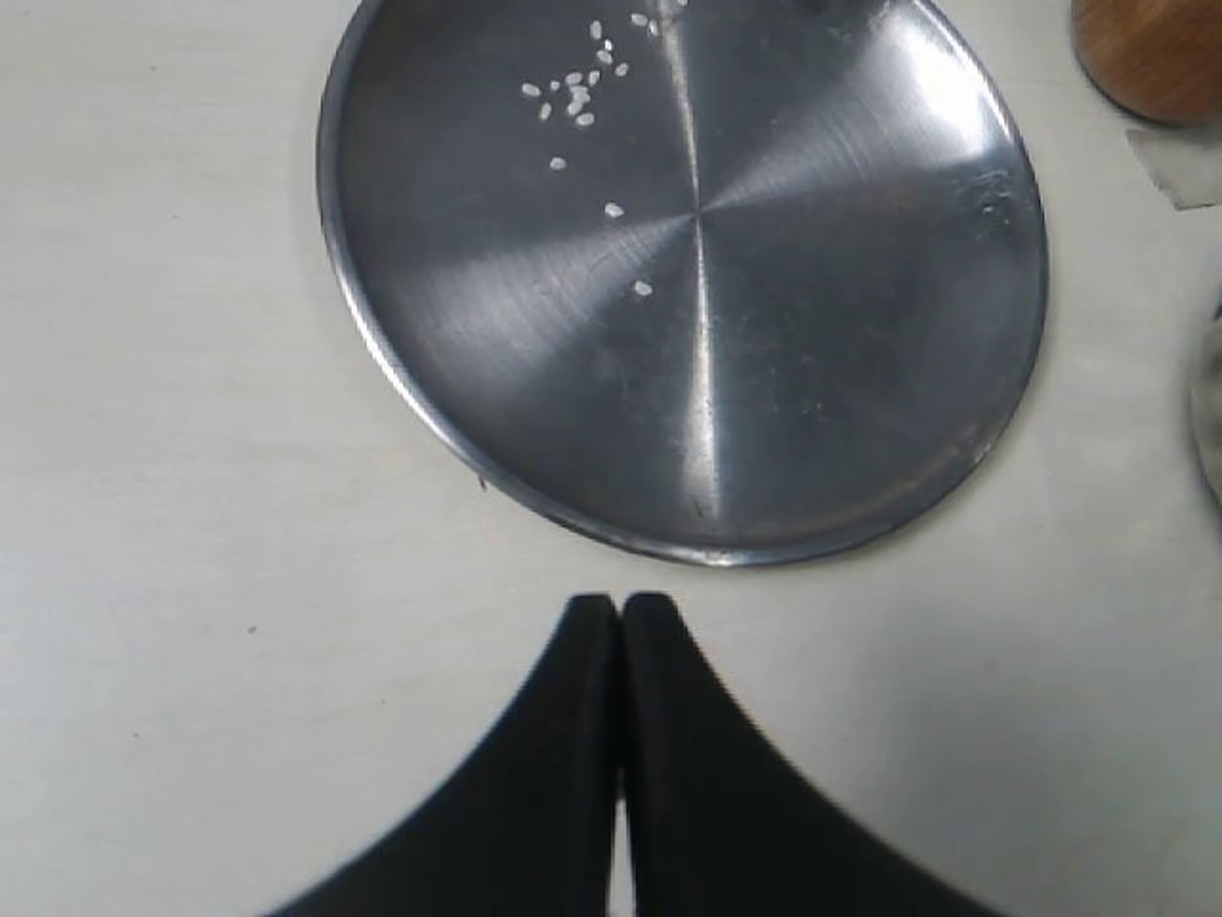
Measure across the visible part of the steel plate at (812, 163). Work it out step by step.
True size ≈ 19.6 cm
Opposite edges: (342, 282), (1047, 282)
Size in pixels = 1047 - 342 = 705 px
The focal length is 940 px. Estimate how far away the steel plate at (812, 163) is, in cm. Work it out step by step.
Distance from the camera = focal length * true size / size in pixels = 940 * 19.6 / 705 = 26.1 cm
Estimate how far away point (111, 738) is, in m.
0.195
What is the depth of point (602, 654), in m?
0.098
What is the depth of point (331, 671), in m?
0.208
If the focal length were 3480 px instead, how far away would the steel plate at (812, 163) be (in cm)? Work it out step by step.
Distance from the camera = focal length * true size / size in pixels = 3480 * 19.6 / 705 = 96.7 cm
